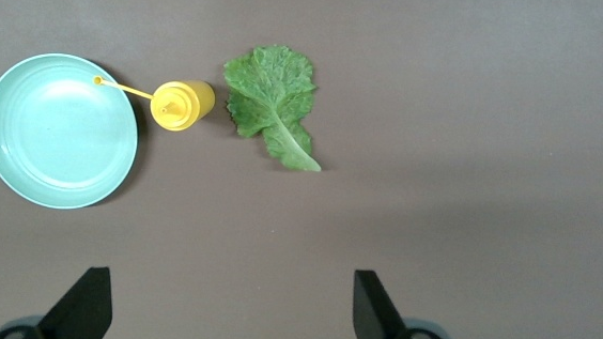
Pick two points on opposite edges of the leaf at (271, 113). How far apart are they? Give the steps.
Real size ≈ 14.1 cm
Edge pixels: (267, 46), (274, 157)
Size in pixels = √((274 - 267)² + (157 - 46)²) = 111 px
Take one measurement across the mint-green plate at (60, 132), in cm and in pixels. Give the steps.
Real size ≈ 19.8 cm
Edge pixels: (4, 75), (116, 187)
Size in pixels = √((116 - 4)² + (187 - 75)²) = 158 px
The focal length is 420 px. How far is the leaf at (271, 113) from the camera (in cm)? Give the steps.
Depth = focal length · real size / size in pixels = 420 · 14.1 / 111 = 53.4 cm
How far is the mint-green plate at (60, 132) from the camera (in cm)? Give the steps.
Depth = focal length · real size / size in pixels = 420 · 19.8 / 158 = 52.6 cm
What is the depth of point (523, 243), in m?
0.555
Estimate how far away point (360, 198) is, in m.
0.552
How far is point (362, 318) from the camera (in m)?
0.133
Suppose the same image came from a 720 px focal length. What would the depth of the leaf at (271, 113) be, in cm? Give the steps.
Depth = focal length · real size / size in pixels = 720 · 14.1 / 111 = 91.5 cm
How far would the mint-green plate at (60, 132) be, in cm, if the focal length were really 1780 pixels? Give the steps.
Depth = focal length · real size / size in pixels = 1780 · 19.8 / 158 = 223.1 cm
